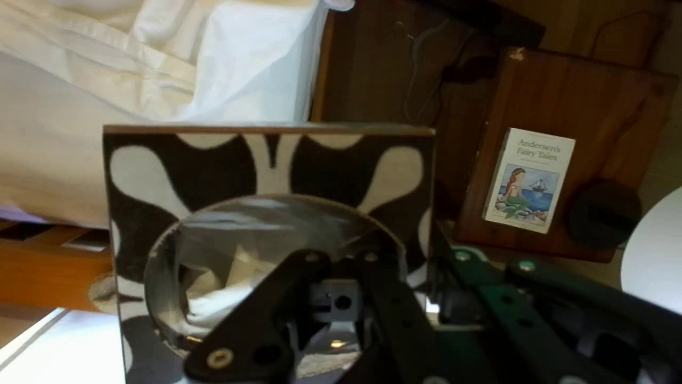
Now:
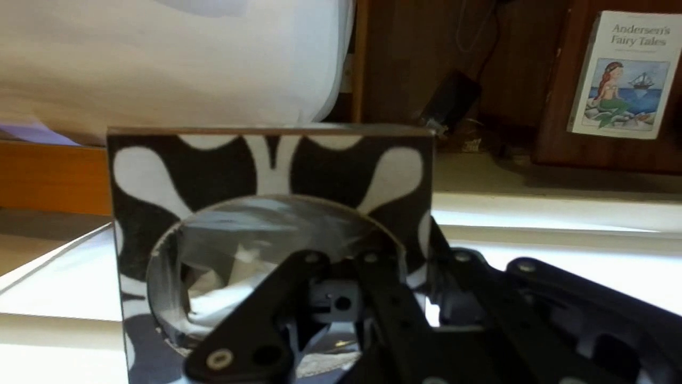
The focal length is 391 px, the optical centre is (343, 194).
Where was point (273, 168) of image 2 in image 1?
moved
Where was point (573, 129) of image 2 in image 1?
[486, 217]
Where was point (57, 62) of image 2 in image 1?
[41, 160]
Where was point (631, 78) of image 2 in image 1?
[531, 182]
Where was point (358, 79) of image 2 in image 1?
hidden
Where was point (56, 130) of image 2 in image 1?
[31, 213]
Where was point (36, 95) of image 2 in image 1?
[17, 184]
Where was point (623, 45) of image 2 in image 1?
[526, 155]
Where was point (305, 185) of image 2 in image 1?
moved
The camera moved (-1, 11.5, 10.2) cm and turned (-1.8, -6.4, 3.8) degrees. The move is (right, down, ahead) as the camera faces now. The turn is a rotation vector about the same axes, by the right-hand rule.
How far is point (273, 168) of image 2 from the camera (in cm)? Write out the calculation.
In image 1: it moved, so can't triangulate
Estimated depth ≈ 12.7 cm
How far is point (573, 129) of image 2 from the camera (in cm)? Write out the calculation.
In image 1: (486, 217)
Lens distortion: small
Corrected for the turn = (486, 217) rotated by (1.8, 6.4, -3.8) degrees = (539, 194)
Parallax in y = 194 - 129 = 65 px
Pixels from centre = 194 - 194 = 0 px
Depth = (focal length · move down - pixels from centre · move ahead) / parallax = (391 · 11.5 - 0 · 10.2) / 65 = (4496.5 - 0) / 65 = 4496.5 / 65 = 69.2 cm
